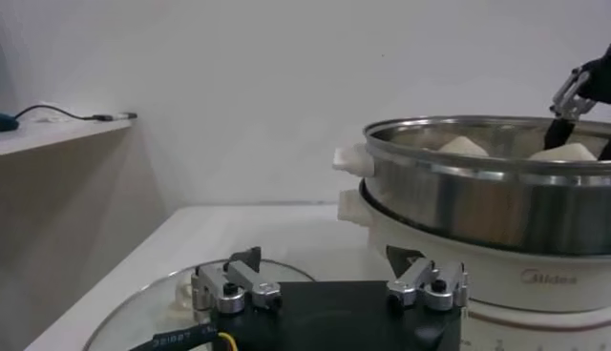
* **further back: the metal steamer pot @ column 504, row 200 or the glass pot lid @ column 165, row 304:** the glass pot lid
